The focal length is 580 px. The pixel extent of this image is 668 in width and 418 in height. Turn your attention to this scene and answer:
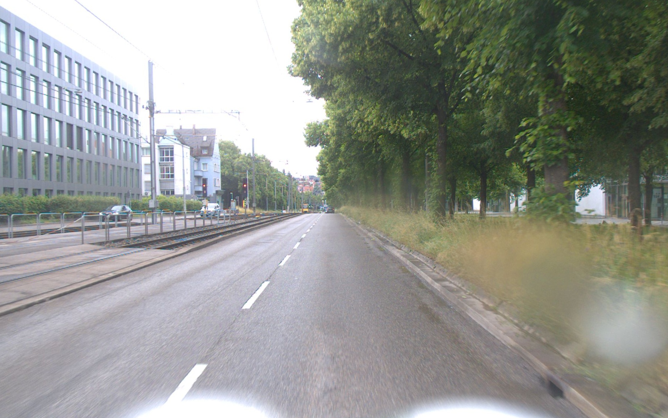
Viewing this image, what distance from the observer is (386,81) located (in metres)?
18.7

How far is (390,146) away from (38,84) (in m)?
43.7

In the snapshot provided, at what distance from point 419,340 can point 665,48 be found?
8.39m

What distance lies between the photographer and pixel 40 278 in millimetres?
10867

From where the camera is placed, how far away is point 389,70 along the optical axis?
19600 millimetres

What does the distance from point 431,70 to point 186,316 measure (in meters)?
12.4

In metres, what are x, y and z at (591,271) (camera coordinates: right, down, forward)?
(2.50, 0.58, 5.63)

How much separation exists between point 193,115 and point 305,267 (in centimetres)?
2828

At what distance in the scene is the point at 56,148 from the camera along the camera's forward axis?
201 ft

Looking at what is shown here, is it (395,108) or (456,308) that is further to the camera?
(395,108)

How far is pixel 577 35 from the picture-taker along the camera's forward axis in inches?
281

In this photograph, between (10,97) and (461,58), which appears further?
(10,97)

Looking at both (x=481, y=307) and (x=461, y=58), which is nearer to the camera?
(x=481, y=307)

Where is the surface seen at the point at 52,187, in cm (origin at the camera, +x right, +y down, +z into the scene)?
(-2891, -211, 6006)

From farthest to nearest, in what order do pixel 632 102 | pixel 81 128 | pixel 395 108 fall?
pixel 81 128 > pixel 395 108 > pixel 632 102

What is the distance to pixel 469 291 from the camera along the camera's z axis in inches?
357

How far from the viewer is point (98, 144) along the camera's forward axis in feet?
239

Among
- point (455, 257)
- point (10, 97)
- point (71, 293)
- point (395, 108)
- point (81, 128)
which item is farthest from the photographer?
point (81, 128)

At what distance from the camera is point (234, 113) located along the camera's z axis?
39.9m

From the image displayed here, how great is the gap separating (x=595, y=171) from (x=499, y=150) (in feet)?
28.7

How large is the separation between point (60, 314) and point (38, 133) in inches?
2234

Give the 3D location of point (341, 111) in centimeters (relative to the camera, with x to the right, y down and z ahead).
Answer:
(38, -452, 2829)

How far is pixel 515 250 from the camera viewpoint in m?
8.44
